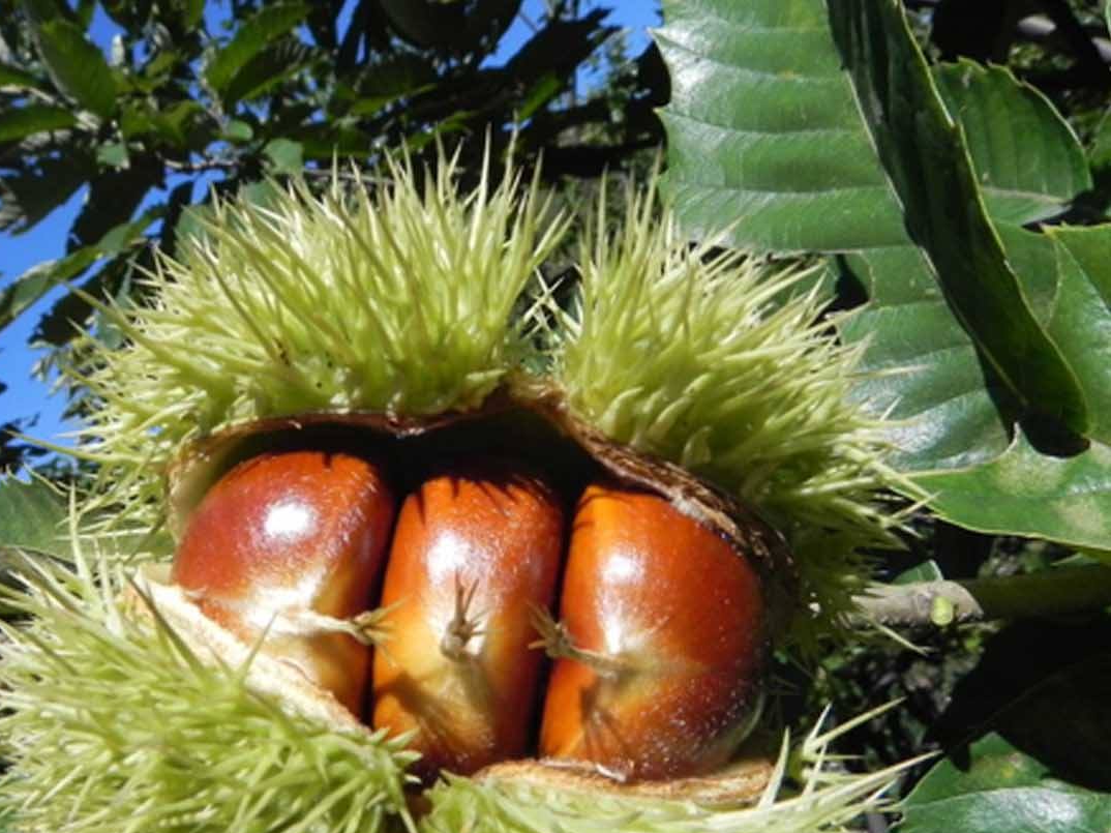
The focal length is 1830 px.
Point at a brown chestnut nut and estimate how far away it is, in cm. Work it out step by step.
Location: (466, 613)
Endpoints: (445, 769), (492, 459)
Apparent size = √((492 − 445)² + (769 − 459)²) = 314 px
Actual size ≈ 2.9 cm
Distance from the camera = focal length × actual size ÷ apparent size = 1830 × 2.9 ÷ 314 = 16.9 cm
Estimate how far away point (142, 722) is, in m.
0.163
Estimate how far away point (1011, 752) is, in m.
0.204
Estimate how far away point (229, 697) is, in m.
0.163
